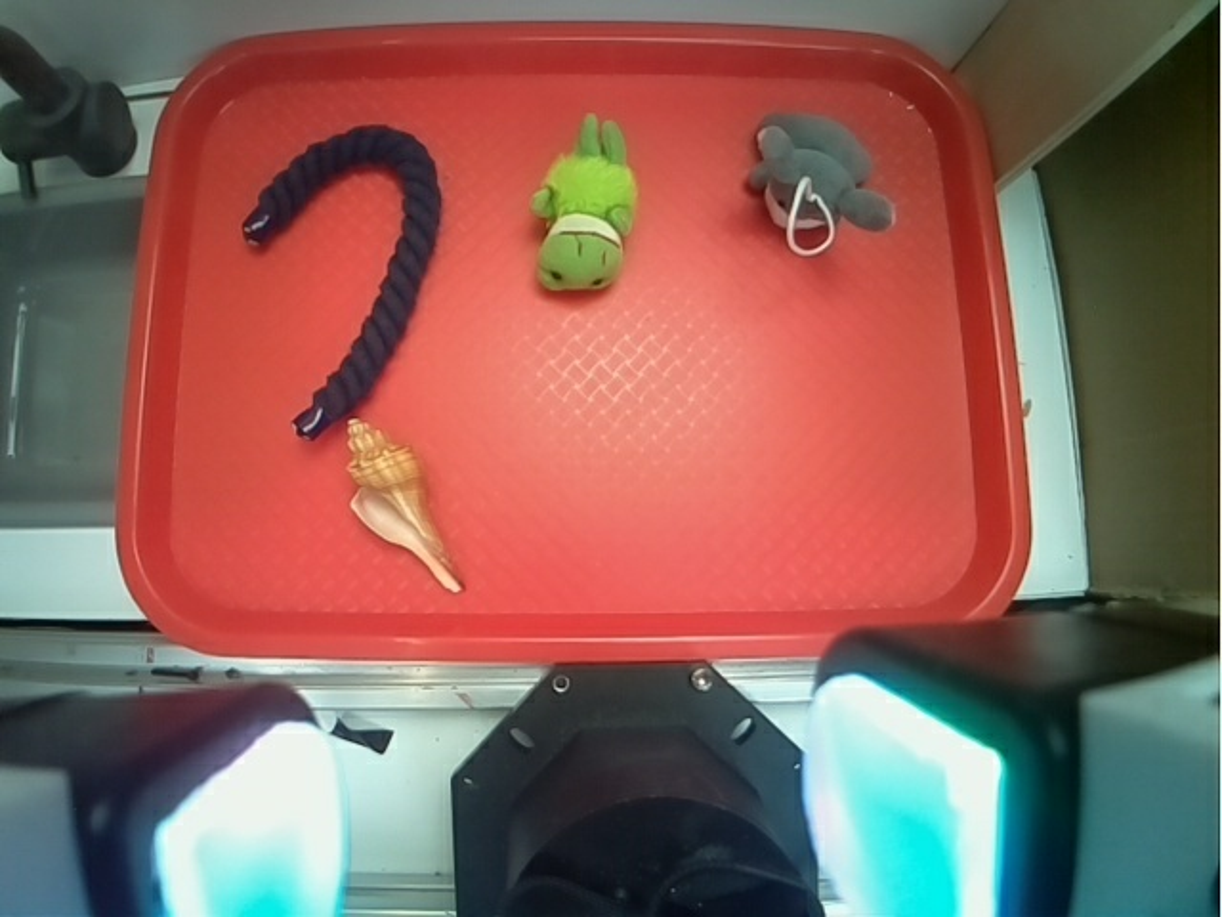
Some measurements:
(1) Which 3D move takes the red tray near (764, 497) to the green plush toy near (587, 207), stated as camera left/right, up/down and forward/back distances? (in cm) Count right and up and forward as positive.
Solution: (-8.1, +12.3, -2.1)
(2) In the photo, is the green plush toy near (587, 207) right or left of the grey plush toy near (816, 182)?
Solution: left
(3) Assuming the green plush toy near (587, 207) stays put, should the shell be carried down or up in the picture to reach it?
Solution: up
(4) width of the green plush toy near (587, 207) more than 7 cm? Return a boolean.
Solution: False
(5) To put the shell where the red tray near (764, 497) is, should it go right or left in the photo?
Solution: right
